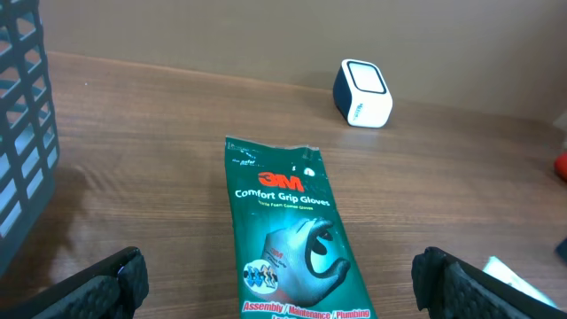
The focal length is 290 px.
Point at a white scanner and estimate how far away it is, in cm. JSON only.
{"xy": [362, 93], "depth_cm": 52.5}
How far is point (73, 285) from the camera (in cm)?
6.6
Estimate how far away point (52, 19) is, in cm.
48.4
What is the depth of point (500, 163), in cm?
57.5
